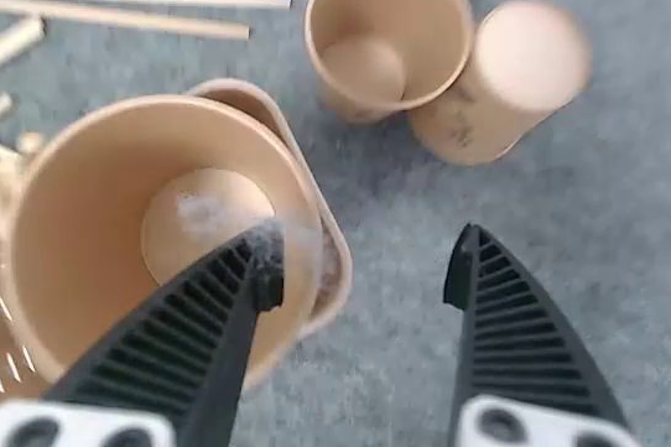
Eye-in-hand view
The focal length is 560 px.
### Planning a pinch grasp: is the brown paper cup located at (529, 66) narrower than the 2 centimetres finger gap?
no

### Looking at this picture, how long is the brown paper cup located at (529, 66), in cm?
9.8 centimetres

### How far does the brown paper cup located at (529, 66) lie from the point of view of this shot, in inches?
10.3 inches

